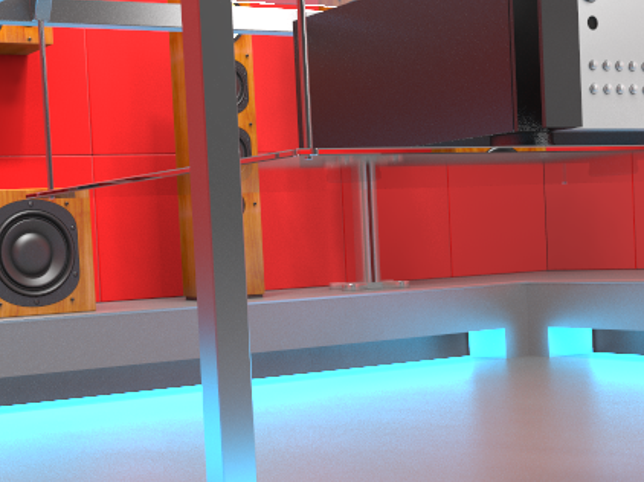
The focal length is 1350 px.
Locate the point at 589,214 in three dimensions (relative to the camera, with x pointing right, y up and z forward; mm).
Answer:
(1062, 103, 5431)

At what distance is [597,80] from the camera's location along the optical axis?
110 cm

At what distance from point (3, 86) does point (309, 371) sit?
4.47 ft

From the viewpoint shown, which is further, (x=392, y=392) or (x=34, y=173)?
(x=34, y=173)

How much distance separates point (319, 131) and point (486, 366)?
9.88ft

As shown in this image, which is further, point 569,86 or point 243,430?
point 569,86

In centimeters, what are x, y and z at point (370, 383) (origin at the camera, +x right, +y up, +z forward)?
(14, -41, 392)

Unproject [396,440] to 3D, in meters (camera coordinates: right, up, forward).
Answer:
(0.15, -0.41, 2.79)

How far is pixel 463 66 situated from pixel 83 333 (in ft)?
8.90

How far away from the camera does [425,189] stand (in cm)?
533

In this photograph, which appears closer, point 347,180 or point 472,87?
point 472,87

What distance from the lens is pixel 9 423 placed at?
3380 millimetres

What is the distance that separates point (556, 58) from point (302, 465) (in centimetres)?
158

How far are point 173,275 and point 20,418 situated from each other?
1.34 metres

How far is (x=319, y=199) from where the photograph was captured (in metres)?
5.06

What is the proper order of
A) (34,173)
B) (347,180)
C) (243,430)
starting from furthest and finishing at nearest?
(34,173) > (347,180) > (243,430)

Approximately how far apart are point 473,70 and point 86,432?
7.23 feet

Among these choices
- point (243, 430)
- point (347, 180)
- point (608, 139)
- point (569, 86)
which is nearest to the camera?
point (243, 430)

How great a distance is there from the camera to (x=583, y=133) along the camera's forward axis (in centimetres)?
115

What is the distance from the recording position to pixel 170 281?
472cm

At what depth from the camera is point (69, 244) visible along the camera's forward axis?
3.88m

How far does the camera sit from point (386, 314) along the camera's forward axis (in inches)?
167

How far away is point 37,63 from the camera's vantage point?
449 cm
